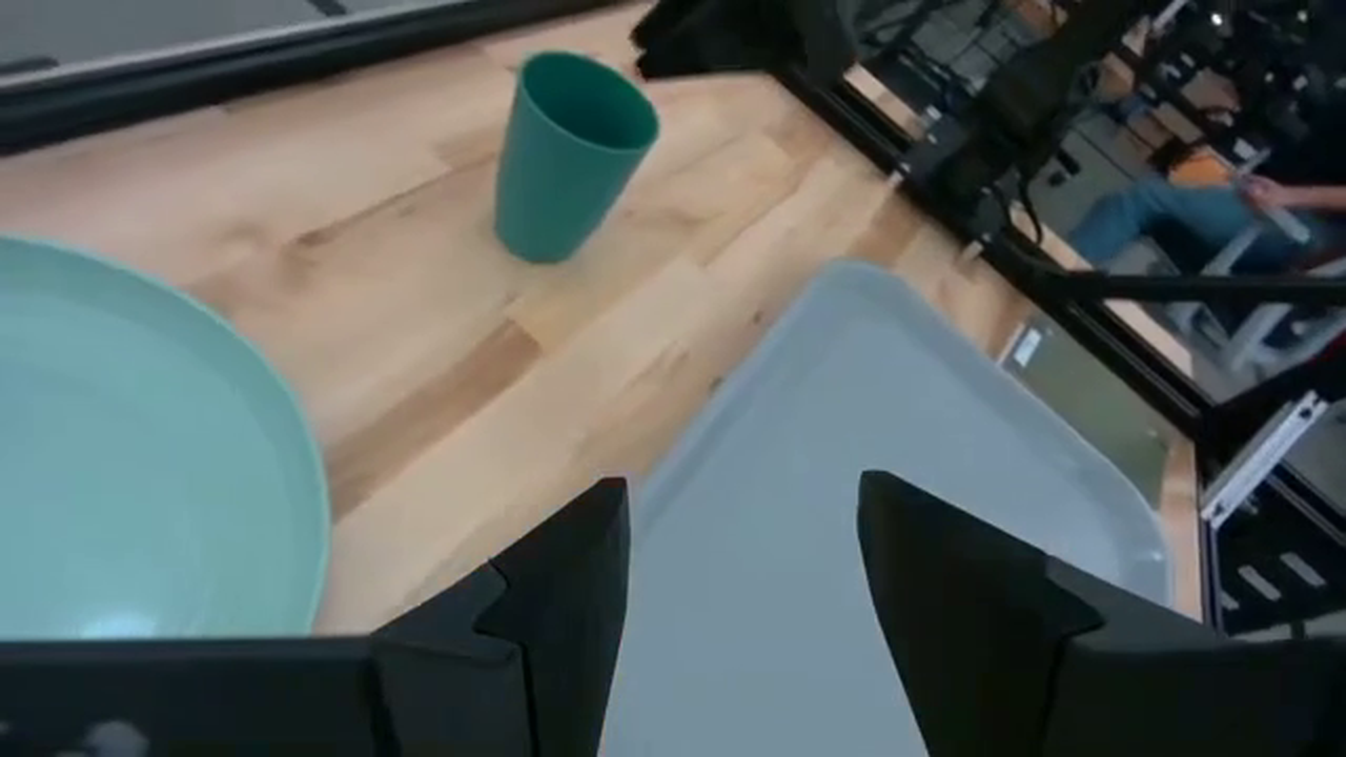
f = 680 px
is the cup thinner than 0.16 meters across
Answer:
yes
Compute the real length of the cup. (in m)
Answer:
0.120 meters
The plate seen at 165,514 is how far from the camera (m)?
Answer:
0.261 meters
